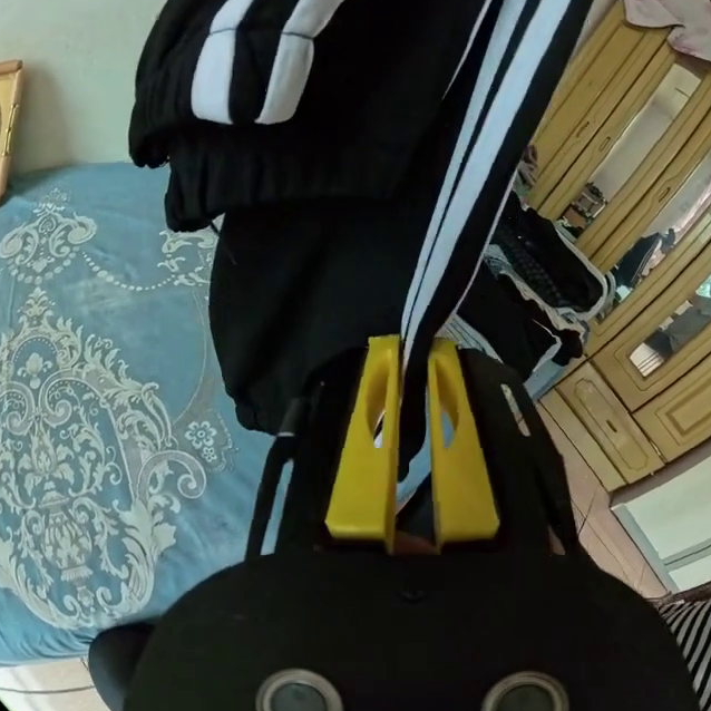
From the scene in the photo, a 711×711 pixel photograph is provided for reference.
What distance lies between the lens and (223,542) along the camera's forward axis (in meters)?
0.31

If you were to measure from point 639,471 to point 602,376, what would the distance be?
0.63m

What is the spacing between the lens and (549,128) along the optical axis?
113.6cm

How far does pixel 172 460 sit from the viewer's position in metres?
0.35

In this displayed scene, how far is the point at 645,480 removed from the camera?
1.17 m

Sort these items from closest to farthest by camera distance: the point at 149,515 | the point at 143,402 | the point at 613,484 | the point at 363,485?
the point at 363,485 < the point at 149,515 < the point at 143,402 < the point at 613,484

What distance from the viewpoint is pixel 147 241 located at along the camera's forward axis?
0.54 meters

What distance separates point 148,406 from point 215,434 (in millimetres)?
101

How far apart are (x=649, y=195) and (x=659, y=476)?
1.46m

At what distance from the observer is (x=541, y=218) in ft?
2.92

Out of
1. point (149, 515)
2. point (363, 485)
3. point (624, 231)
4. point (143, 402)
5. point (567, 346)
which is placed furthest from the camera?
point (624, 231)

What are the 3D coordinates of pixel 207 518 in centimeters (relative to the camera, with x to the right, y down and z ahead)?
(-17.7, 18.6, 32.0)

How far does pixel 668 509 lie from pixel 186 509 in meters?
2.13

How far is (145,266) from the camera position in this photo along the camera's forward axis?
1.667ft

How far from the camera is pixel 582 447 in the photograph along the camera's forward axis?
1465mm

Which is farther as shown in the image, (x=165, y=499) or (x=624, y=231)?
(x=624, y=231)

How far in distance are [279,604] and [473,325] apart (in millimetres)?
716

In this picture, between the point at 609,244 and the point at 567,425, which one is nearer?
the point at 609,244

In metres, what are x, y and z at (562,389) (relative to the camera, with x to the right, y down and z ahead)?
(1.165, 0.202, 1.521)

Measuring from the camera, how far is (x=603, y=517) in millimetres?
1296

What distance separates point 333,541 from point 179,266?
617 millimetres

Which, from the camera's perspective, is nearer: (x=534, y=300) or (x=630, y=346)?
(x=534, y=300)

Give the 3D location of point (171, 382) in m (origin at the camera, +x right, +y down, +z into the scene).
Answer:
(-0.263, 0.039, 0.409)
